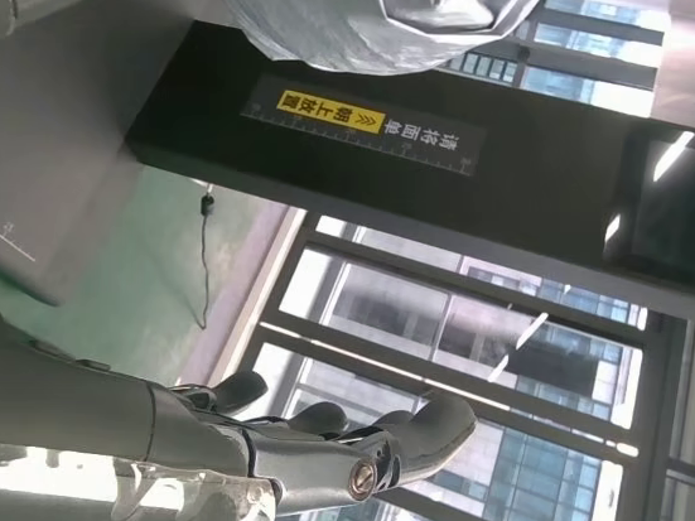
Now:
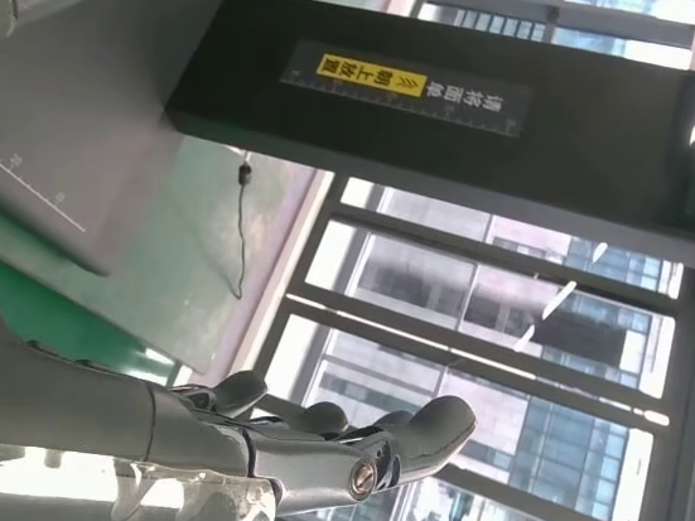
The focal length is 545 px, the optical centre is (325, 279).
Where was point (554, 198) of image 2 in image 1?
[508, 237]
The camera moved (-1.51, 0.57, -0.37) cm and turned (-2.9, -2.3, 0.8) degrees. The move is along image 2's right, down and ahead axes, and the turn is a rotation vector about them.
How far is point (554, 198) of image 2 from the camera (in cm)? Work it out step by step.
In image 1: (508, 237)
Lens distortion: small
Corrected for the turn = (508, 237) rotated by (2.9, 2.3, -0.8) degrees = (533, 206)
Parallax in x = 533 - 554 = -21 px
Pixels from centre = 533 - 325 = 208 px
Depth = (focal length * move right - pixels from centre * move ahead) / parallax = (545 * (-1.51) - 208 * (-0.37)) / (-21) = (-822.95 - (-76.96)) / (-21) = -745.99 / (-21) = 35.5 cm
